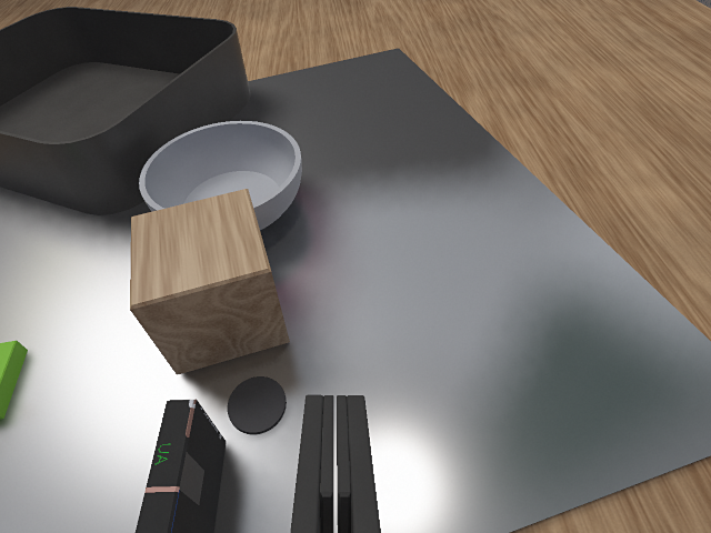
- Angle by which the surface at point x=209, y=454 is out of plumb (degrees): 0
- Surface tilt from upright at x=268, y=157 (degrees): 33
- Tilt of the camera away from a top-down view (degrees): 41
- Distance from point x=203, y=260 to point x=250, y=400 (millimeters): 64
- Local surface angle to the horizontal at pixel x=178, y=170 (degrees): 64
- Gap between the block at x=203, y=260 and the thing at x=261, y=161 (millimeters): 8
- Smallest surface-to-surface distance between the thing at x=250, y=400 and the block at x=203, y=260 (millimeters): 13
